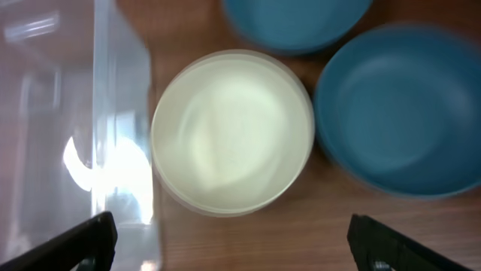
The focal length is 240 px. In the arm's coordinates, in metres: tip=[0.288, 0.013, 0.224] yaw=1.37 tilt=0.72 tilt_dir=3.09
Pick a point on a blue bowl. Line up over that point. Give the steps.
Blue bowl: pixel (398, 95)
Going straight down, the gripper lands at: (262, 210)
Gap right in the image ≈ 0.183 m
Gap up in the image ≈ 0.148 m
Image right, in the arm's axes = (cos(yaw), sin(yaw)) = (cos(1.37), sin(1.37)) = (0.199, 0.980)
Image up, in the arm's axes = (-sin(yaw), cos(yaw)) = (-0.980, 0.199)
Move = gap right × image right + gap up × image up = 0.183 × (0.199, 0.980) + 0.148 × (-0.980, 0.199) = (-0.109, 0.209) m
Goal = tip + move = (0.288, 0.013) + (-0.109, 0.209) = (0.179, 0.222) m
Length of the move = √((-0.109)² + 0.209²) = 0.236 m
Lined up before the move (within 0.02 m)? 0.236 ≥ 0.02, so no
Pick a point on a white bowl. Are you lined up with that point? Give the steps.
White bowl: pixel (233, 135)
Going straight down, the gripper lands at: (262, 210)
Gap right in the image ≈ -0.040 m
Gap up in the image ≈ 0.103 m
Image right, in the arm's axes = (cos(yaw), sin(yaw)) = (cos(1.37), sin(1.37)) = (0.199, 0.980)
Image up, in the arm's axes = (-sin(yaw), cos(yaw)) = (-0.980, 0.199)
Move = gap right × image right + gap up × image up = -0.040 × (0.199, 0.980) + 0.103 × (-0.980, 0.199) = (-0.109, -0.019) m
Goal = tip + move = (0.288, 0.013) + (-0.109, -0.019) = (0.179, -0.006) m
Length of the move = √((-0.109)² + (-0.019)²) = 0.111 m
Lined up (within 0.02 m)? 0.111 ≥ 0.02, so no
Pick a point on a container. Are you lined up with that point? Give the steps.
Container: pixel (76, 174)
Going straight down, the gripper lands at: (262, 210)
Gap right in the image ≈ -0.289 m
Gap up in the image ≈ 0.050 m
Image right, in the arm's axes = (cos(yaw), sin(yaw)) = (cos(1.37), sin(1.37)) = (0.199, 0.980)
Image up, in the arm's axes = (-sin(yaw), cos(yaw)) = (-0.980, 0.199)
Move = gap right × image right + gap up × image up = -0.289 × (0.199, 0.980) + 0.050 × (-0.980, 0.199) = (-0.107, -0.273) m
Goal = tip + move = (0.288, 0.013) + (-0.107, -0.273) = (0.181, -0.260) m
Length of the move = √((-0.107)² + (-0.273)²) = 0.293 m
Lined up (within 0.02 m)? 0.293 ≥ 0.02, so no
